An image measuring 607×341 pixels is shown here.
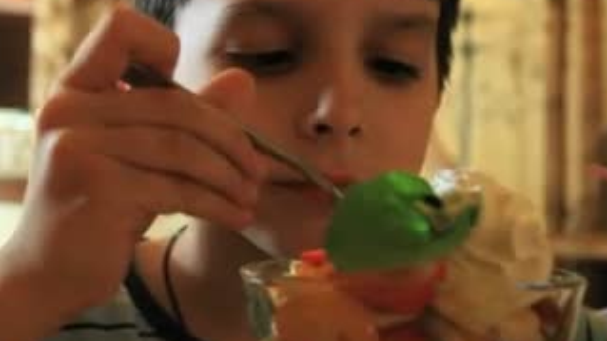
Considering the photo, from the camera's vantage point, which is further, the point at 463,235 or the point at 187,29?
the point at 187,29

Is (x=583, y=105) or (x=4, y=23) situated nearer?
(x=583, y=105)

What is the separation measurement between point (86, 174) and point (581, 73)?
303 cm

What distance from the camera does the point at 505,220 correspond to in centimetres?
44

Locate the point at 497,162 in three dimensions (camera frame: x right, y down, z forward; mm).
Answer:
(741, -31, 3638)

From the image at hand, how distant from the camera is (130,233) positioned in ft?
1.62

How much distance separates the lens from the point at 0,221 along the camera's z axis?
427 centimetres

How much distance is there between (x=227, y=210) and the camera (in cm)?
51

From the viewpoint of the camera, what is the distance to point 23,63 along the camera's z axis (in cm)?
466

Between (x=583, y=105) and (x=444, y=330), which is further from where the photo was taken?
(x=583, y=105)

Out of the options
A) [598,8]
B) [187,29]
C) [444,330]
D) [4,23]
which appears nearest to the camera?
[444,330]

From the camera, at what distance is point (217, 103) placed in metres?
0.51

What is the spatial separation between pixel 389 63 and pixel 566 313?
340mm

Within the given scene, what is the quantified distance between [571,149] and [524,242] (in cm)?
305

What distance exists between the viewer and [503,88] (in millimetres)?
3572

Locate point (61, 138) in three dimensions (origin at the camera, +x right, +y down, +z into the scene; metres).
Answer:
(-0.13, -0.02, 0.47)

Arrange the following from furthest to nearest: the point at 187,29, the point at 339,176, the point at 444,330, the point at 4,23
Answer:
the point at 4,23, the point at 187,29, the point at 339,176, the point at 444,330

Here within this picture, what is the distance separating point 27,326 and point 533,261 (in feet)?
0.86

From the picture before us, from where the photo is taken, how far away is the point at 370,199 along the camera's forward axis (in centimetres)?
42

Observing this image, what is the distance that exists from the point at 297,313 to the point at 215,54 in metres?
0.37

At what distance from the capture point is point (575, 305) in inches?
17.2

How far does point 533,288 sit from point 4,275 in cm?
27

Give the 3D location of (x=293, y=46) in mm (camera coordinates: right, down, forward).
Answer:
(-7, -93, 697)
